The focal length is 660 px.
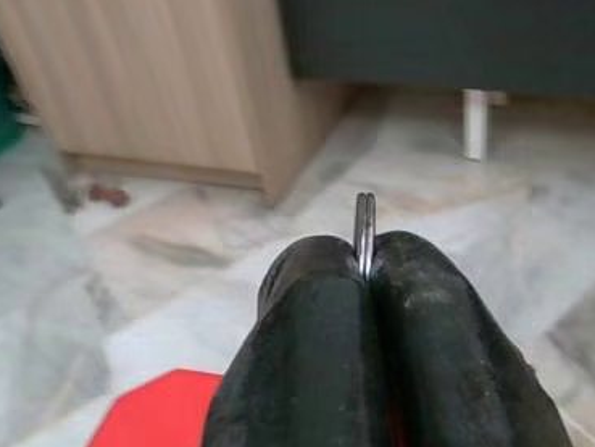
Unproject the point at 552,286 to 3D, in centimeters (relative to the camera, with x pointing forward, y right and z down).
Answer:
(107.6, 43.0, 10.6)

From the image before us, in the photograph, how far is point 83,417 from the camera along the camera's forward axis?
39.71 inches

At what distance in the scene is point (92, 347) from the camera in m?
1.12

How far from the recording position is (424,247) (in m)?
0.08

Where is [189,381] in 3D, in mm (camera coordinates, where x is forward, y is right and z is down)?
(479, -80, 117)

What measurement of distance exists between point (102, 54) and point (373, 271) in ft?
4.30

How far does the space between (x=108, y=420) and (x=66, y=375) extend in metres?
0.68

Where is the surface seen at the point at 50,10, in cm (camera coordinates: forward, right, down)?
(127.1, -46.7, -40.2)

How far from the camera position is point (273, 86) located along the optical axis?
1276 millimetres

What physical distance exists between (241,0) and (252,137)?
9.88 inches

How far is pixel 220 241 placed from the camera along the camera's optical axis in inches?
51.27

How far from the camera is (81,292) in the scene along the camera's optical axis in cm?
124.1

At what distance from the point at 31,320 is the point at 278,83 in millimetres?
645

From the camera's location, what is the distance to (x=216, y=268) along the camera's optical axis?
1242 mm

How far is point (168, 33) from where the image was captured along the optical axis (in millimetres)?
1191

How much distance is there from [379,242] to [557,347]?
38.77 inches

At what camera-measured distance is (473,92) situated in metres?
1.29

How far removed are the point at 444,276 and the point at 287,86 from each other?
50.59 inches
